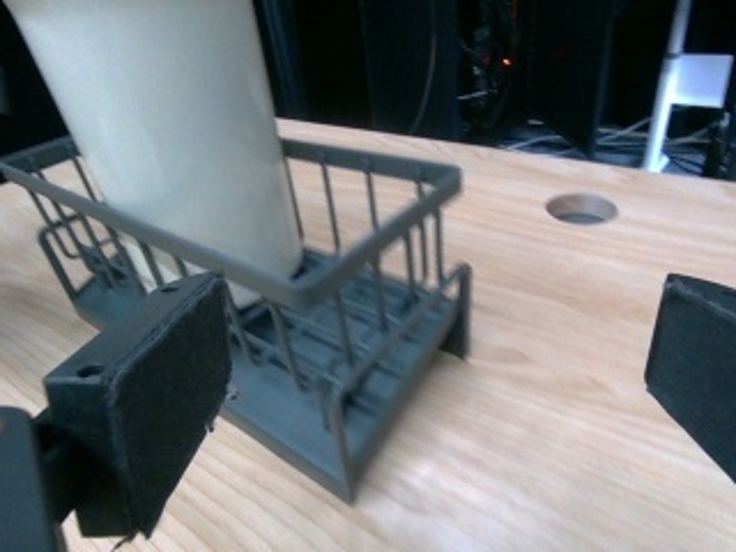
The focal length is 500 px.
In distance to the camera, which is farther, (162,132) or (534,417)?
(534,417)

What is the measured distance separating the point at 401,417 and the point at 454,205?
210 millimetres

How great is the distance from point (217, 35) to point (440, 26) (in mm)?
1798

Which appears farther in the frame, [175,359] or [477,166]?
[477,166]

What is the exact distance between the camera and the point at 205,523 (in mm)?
197

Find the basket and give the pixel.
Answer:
(362, 286)

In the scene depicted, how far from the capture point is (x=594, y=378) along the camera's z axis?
231mm

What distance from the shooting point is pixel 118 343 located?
6.8 centimetres

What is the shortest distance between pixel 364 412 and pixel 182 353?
5.27 inches

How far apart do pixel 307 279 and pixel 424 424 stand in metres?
0.109

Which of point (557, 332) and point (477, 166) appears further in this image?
point (477, 166)

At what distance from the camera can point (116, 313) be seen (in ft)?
0.929

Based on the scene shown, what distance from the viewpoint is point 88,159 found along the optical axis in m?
0.206

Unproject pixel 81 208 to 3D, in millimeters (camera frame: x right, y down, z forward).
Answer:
(-123, -29, 219)

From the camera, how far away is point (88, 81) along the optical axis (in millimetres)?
179

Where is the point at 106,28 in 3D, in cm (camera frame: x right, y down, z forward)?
(-8.6, -8.2, 16.7)

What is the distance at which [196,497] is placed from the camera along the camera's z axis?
0.206 meters

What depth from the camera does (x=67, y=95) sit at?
0.186 m
